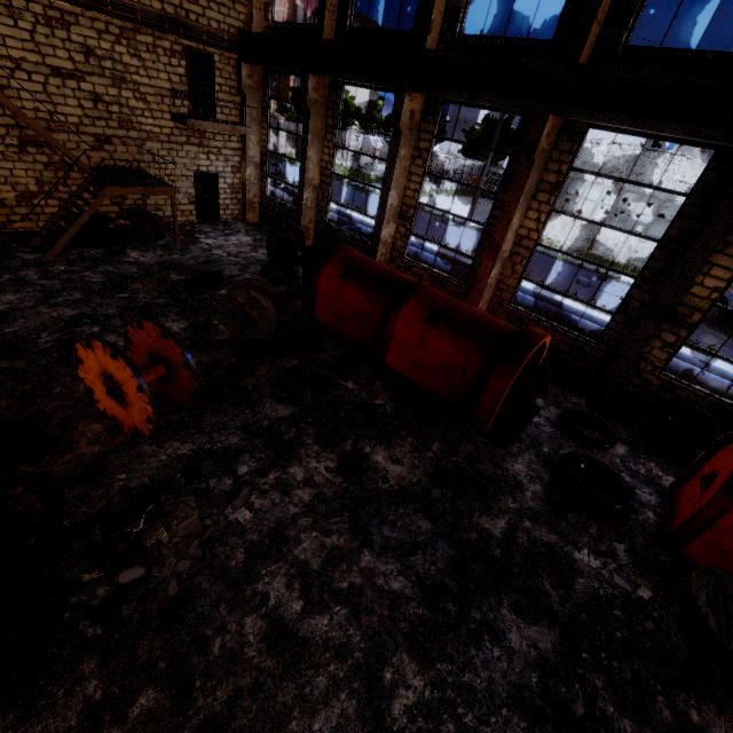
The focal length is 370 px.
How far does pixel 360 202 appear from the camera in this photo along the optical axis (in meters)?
31.3

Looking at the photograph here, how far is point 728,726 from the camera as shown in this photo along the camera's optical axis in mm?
4836

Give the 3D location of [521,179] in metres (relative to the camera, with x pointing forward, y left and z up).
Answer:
(9.98, -4.23, 5.10)

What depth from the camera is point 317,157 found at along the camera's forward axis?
15.2 metres

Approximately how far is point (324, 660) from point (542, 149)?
1178cm

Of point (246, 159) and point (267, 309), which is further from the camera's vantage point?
point (246, 159)

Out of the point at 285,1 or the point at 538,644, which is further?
the point at 285,1

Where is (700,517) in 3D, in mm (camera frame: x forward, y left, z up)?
(6340, -5775, -2605)

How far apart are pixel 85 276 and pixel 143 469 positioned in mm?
8349

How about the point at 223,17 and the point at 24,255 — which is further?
the point at 223,17

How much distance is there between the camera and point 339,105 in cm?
1404

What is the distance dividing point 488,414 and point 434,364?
1.75 m

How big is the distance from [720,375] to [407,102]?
1368 centimetres

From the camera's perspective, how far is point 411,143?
40.8 feet

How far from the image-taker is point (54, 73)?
11.9 metres

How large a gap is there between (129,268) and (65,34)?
24.7ft

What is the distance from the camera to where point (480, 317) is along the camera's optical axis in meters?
8.84

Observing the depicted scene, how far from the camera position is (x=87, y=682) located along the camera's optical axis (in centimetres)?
404

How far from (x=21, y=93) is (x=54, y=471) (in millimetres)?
13158

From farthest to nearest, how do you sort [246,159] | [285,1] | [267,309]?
1. [285,1]
2. [246,159]
3. [267,309]

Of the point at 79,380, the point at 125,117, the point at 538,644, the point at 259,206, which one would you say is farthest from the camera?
the point at 259,206

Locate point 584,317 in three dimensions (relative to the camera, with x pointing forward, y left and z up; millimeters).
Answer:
(14523, -8646, 1929)

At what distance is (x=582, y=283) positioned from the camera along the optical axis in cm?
2266
